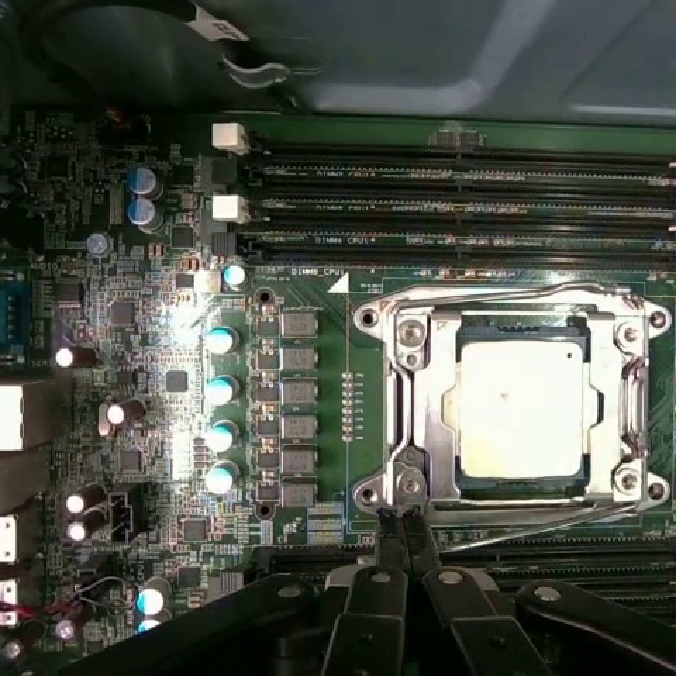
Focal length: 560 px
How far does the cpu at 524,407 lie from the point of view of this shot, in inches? 6.8 inches.
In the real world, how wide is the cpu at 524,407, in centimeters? 4.3 centimeters.
